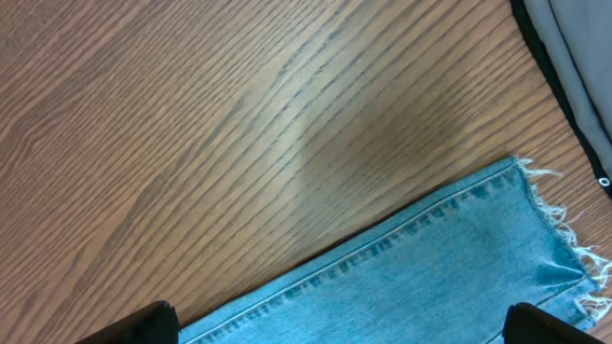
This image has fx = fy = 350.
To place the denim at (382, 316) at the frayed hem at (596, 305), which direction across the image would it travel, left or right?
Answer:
right
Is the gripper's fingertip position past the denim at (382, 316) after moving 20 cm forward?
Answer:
Yes.
